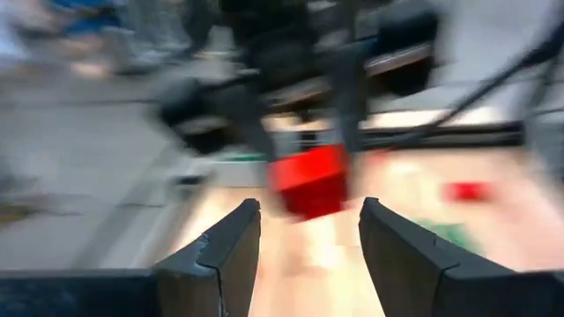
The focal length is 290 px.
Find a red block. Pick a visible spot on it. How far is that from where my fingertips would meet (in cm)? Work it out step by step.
Where the fingertips would meet: at (310, 211), depth: about 11.0 cm
Red block: at (308, 175), depth: about 13.6 cm
Forward = object depth - fingertip depth = 13.6 - 11.0 = 2.6 cm
Right of the fingertips: about 0.1 cm
Down from the fingertips: about -1.2 cm
Straight-line distance = sqrt(forward^2 + right^2 + down^2) = sqrt(2.6^2 + 0.1^2 + (-1.2)^2) = 2.9 cm
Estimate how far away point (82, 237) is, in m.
1.785
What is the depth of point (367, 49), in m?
0.164
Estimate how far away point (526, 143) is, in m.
0.632
